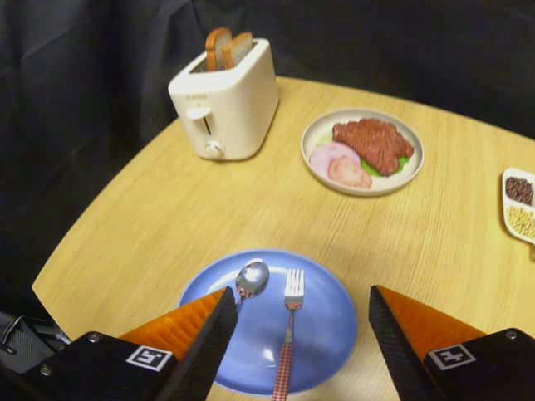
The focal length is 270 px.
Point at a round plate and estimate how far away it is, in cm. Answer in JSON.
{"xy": [318, 132], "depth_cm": 51.1}
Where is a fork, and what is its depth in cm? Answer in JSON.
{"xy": [296, 276], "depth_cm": 31.1}
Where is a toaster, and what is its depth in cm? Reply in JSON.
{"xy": [226, 99], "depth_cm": 37.2}
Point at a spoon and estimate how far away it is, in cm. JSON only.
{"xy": [252, 280], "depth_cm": 30.0}
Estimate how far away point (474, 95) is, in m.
0.52
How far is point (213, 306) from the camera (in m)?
0.11
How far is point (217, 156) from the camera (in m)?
0.46
